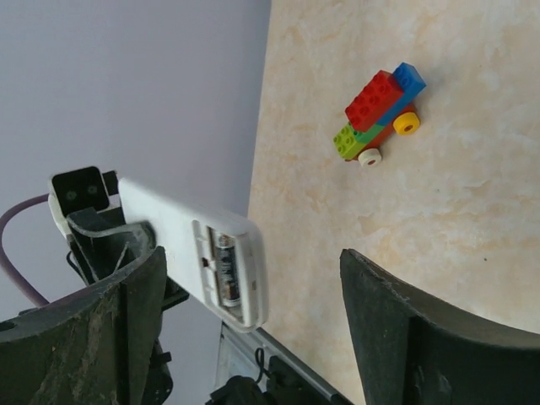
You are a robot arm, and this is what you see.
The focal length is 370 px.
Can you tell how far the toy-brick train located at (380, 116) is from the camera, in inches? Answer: 16.3 in from the camera.
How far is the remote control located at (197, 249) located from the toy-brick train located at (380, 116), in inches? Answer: Straight line: 12.2 in.
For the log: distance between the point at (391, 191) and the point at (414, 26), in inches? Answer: Somewhere around 7.9 in.
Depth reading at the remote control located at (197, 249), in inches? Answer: Roughly 7.0 in.
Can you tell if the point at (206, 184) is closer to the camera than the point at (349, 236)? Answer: No.
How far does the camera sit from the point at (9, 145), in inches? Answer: It's 22.7 in away.
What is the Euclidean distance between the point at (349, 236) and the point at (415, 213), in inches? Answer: That's roughly 4.3 in.
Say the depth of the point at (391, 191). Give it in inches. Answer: It's roughly 18.0 in from the lens.
